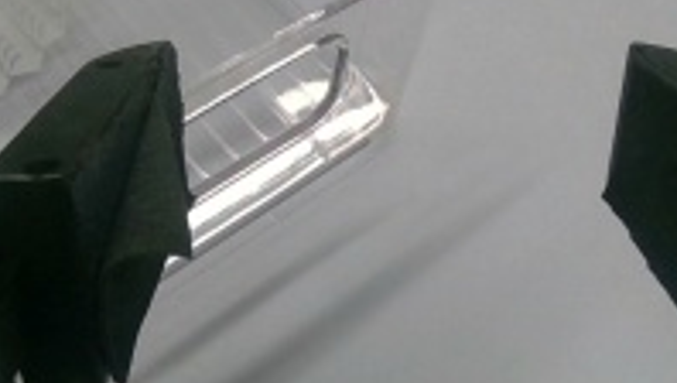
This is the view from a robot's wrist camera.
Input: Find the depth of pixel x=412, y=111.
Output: 23.1 cm
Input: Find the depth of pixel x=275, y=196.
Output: 21.1 cm
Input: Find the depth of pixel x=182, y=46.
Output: 23.0 cm
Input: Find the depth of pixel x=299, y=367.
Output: 19.0 cm
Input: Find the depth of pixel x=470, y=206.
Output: 21.8 cm
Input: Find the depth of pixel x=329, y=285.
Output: 20.0 cm
